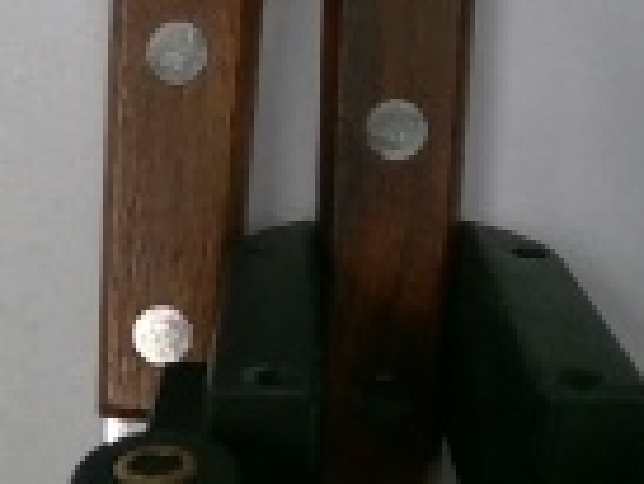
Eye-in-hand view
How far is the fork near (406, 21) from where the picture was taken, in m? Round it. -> 0.08m
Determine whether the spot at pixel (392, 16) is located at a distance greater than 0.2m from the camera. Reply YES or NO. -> NO
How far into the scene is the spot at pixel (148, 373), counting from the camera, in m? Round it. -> 0.08m
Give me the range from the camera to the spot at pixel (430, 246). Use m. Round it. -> 0.08m
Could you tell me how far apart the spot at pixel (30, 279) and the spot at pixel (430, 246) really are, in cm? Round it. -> 4cm
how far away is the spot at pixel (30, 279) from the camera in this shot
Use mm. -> 106mm
